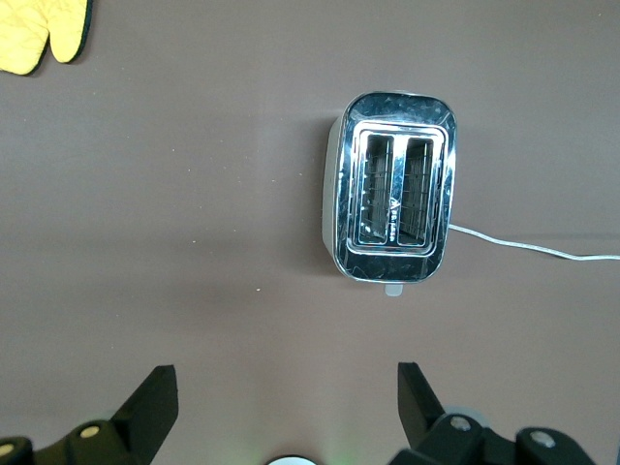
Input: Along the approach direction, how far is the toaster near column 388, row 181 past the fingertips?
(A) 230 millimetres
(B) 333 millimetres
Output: B
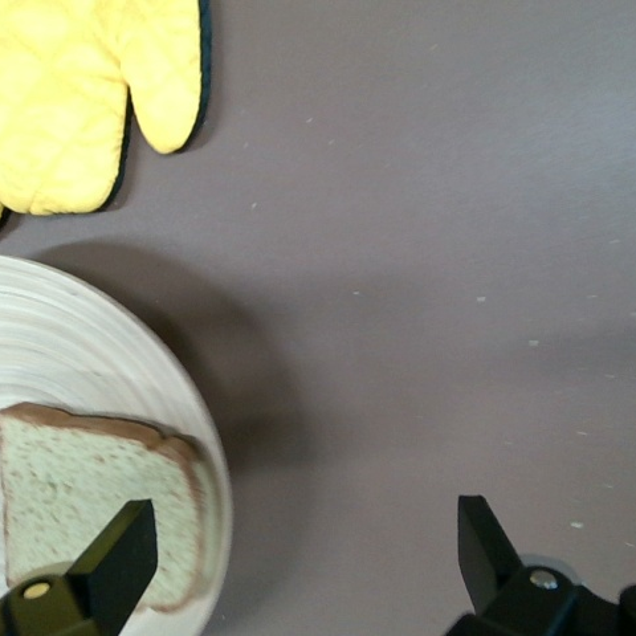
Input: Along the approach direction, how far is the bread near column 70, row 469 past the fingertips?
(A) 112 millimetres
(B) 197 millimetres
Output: A
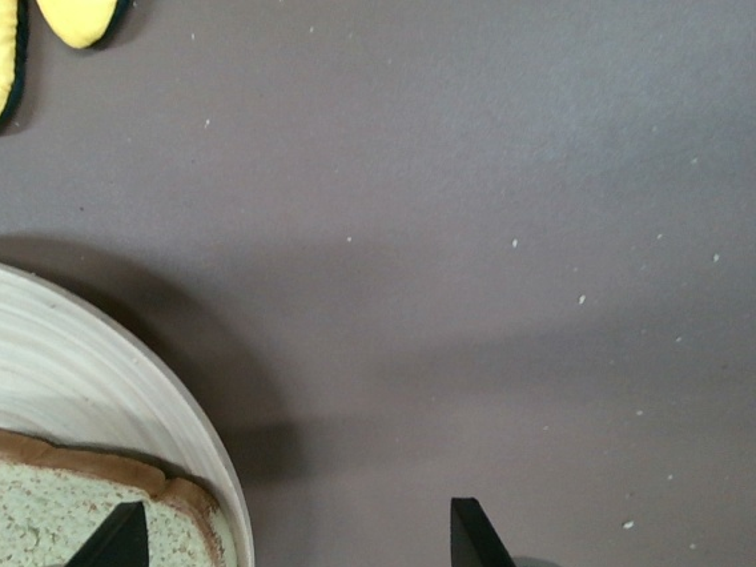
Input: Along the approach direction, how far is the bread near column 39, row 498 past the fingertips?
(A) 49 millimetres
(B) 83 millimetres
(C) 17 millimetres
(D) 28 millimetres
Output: B
